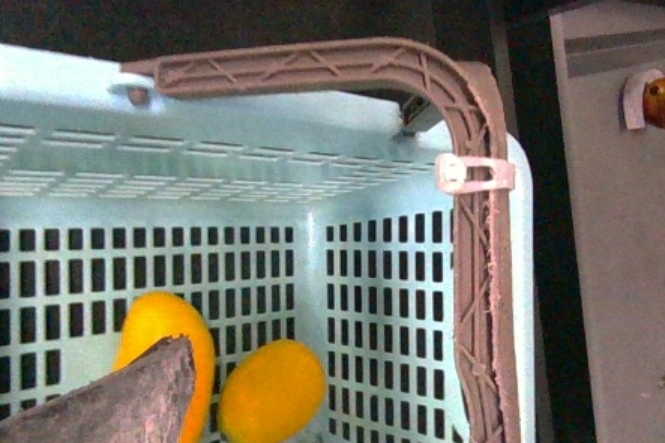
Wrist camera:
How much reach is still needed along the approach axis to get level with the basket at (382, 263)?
About 29.2 cm
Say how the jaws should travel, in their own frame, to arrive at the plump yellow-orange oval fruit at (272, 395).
Left: 8.4 cm, down: 27.0 cm, forward: 25.0 cm
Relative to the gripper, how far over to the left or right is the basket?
Left: 0.1 cm
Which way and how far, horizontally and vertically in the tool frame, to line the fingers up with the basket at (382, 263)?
Left: 0.1 cm, down: 17.8 cm
